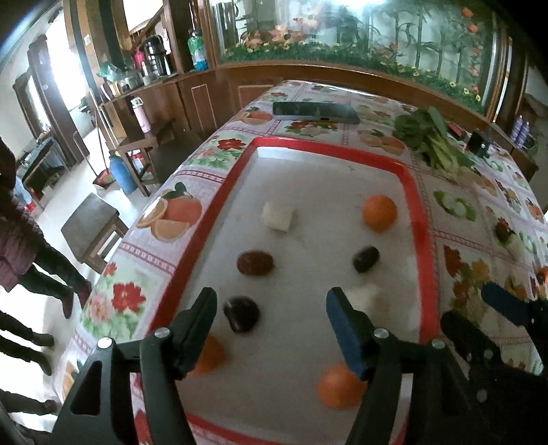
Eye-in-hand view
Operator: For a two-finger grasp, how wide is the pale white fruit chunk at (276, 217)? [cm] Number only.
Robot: 2.7
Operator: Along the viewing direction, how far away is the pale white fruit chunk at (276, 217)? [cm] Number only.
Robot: 18.3
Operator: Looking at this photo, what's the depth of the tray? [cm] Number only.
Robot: 11.7
